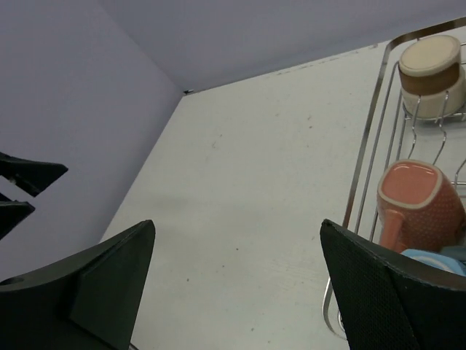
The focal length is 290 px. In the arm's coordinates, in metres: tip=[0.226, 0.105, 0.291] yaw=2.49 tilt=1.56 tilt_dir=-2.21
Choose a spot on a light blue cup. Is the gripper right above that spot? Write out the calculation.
Light blue cup: at (447, 262)
Spot straight below the gripper: (381, 320)
Error right in the picture ~ 0.084 m
Error up in the picture ~ 0.011 m
Picture right, in the arm's axes = (cos(yaw), sin(yaw)) = (cos(2.49), sin(2.49)) = (-0.795, 0.606)
Picture up, in the arm's axes = (-sin(yaw), cos(yaw)) = (-0.606, -0.795)
Move = error right * picture right + error up * picture up = 0.084 * (-0.795, 0.606) + 0.011 * (-0.606, -0.795) = (-0.073, 0.042) m
New position = tip + move = (0.226, 0.105) + (-0.073, 0.042) = (0.153, 0.147) m
Length of the move = sqrt((-0.073)**2 + 0.042**2) = 0.084 m
Lined up (within 0.02 m)? 0.084 >= 0.02, so no
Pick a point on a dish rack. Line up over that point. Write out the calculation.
Dish rack: at (402, 135)
Spot straight below the gripper: (381, 320)
Error right in the picture ~ 0.105 m
Error up in the picture ~ 0.243 m
Picture right, in the arm's axes = (cos(yaw), sin(yaw)) = (cos(2.49), sin(2.49)) = (-0.795, 0.606)
Picture up, in the arm's axes = (-sin(yaw), cos(yaw)) = (-0.606, -0.795)
Move = error right * picture right + error up * picture up = 0.105 * (-0.795, 0.606) + 0.243 * (-0.606, -0.795) = (-0.231, -0.130) m
New position = tip + move = (0.226, 0.105) + (-0.231, -0.130) = (-0.005, -0.025) m
Length of the move = sqrt((-0.231)**2 + (-0.130)**2) = 0.265 m
Lined up before the move (within 0.02 m)? 0.265 >= 0.02, so no
